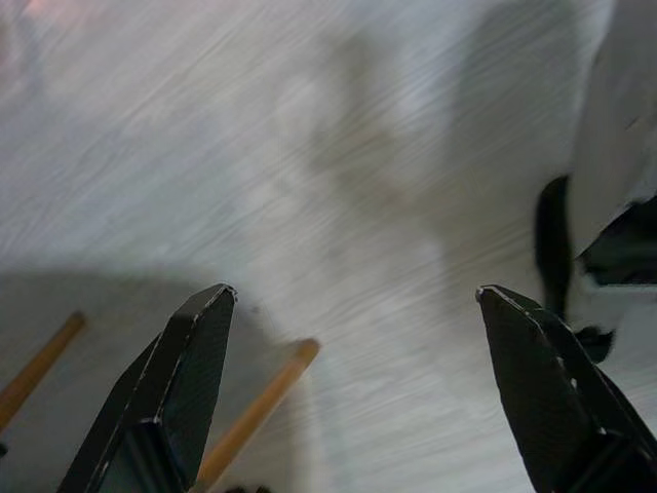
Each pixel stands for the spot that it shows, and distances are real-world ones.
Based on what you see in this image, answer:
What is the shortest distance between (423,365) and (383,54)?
36.7 centimetres

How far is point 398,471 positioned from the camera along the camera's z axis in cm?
54.9

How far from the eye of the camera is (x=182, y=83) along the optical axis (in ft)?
1.75

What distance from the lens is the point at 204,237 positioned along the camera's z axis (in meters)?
0.56

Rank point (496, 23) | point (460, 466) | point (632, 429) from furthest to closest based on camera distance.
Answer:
point (460, 466) > point (496, 23) > point (632, 429)

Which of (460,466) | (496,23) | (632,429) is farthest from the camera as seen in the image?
(460,466)

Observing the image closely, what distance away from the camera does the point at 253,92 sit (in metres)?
0.51

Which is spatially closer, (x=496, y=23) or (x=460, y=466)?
(x=496, y=23)

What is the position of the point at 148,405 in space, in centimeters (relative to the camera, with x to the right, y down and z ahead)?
(-2.9, 2.6, 6.7)

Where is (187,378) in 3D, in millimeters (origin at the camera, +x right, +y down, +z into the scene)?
(-26, 24, 76)

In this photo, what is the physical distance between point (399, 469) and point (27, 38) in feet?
2.54

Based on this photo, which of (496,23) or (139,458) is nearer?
(139,458)

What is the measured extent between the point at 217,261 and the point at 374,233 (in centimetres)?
21.6

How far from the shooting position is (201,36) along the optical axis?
1.685 ft

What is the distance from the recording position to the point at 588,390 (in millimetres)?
70

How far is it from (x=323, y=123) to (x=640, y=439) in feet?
1.54

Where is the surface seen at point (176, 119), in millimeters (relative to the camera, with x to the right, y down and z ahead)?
(-202, -164, 546)

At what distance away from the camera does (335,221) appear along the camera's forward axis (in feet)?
1.69

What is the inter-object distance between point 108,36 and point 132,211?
23.0cm

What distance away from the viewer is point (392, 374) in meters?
0.53

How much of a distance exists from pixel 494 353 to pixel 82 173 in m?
0.65

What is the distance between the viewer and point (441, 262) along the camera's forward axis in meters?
0.49

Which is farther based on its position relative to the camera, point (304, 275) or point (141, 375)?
point (304, 275)
